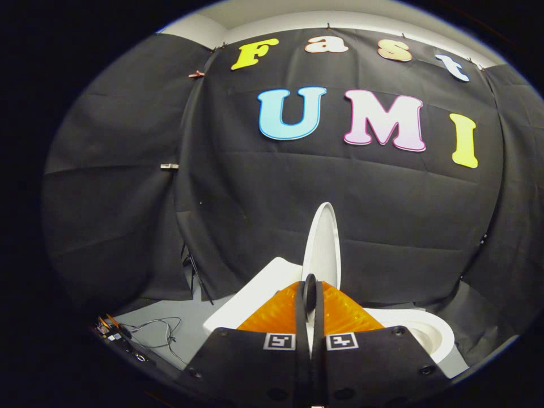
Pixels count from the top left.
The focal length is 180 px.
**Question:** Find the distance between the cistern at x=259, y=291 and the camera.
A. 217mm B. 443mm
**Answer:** B.

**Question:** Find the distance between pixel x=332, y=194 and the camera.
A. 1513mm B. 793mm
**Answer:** B.

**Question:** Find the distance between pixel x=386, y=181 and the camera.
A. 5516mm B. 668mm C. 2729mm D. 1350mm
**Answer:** B.

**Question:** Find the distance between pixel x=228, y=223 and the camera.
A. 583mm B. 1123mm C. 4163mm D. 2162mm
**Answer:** B.

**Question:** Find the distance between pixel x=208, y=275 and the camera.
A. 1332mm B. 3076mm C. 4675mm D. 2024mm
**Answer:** A.

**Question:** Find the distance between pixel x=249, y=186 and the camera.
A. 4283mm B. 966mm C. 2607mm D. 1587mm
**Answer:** B.

